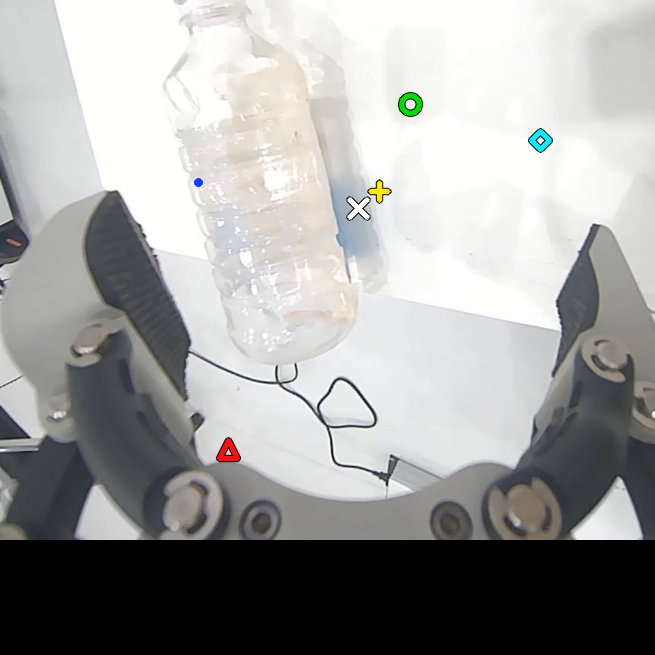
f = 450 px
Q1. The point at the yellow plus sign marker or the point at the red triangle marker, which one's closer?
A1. point at the yellow plus sign marker

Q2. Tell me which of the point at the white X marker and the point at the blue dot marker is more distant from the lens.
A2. point at the white X marker

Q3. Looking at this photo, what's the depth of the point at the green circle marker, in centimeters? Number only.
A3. 19.4

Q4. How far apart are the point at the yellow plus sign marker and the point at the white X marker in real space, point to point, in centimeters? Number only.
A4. 1.6

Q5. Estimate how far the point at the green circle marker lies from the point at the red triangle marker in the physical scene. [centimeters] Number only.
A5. 166.0

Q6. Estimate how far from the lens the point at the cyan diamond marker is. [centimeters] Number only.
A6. 17.3

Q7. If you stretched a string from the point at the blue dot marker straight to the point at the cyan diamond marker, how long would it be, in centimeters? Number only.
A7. 14.9

